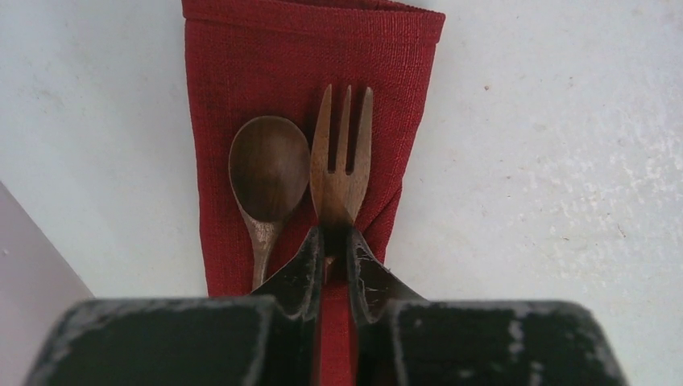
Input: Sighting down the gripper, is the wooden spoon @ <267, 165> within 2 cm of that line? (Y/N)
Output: N
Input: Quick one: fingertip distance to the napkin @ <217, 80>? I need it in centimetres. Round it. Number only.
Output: 8
